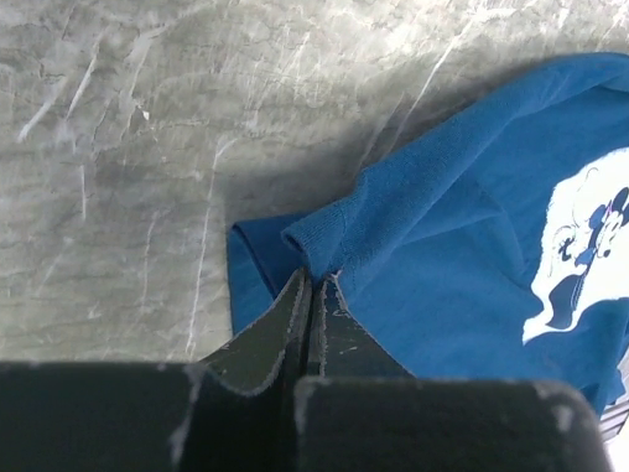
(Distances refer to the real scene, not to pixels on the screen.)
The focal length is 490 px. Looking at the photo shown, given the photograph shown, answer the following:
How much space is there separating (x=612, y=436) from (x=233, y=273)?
2.890ft

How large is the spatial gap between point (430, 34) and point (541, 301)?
281 millimetres

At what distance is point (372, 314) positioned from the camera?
0.274 metres

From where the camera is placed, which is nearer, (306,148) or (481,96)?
(306,148)

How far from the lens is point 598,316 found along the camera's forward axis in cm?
50.1

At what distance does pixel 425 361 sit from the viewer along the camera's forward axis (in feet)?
1.077

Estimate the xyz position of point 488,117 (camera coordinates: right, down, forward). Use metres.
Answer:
(0.087, -0.059, 0.236)

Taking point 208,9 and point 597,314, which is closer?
point 208,9

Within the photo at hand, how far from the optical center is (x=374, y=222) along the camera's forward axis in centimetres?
19.4

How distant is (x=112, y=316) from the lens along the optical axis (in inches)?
7.76

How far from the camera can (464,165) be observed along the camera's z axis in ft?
0.743

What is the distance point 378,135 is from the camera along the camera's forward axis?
23.3 centimetres

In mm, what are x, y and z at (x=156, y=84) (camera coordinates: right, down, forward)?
(-54, -52, 168)

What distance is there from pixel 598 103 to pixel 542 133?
6.3cm

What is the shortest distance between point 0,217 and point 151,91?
64 mm

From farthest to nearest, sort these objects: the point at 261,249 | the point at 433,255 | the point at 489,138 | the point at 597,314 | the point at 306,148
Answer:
the point at 597,314 > the point at 433,255 > the point at 489,138 > the point at 306,148 > the point at 261,249

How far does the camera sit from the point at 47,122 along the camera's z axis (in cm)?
15.5

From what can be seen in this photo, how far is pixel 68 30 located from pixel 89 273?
8.5 cm

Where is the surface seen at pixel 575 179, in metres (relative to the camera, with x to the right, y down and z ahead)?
(0.200, -0.044, 0.360)

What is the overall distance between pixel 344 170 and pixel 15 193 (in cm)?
13.3

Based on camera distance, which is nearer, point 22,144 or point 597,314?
point 22,144

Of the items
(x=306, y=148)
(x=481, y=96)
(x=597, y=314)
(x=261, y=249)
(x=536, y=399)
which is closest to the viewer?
(x=536, y=399)

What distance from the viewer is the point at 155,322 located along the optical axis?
0.209 metres
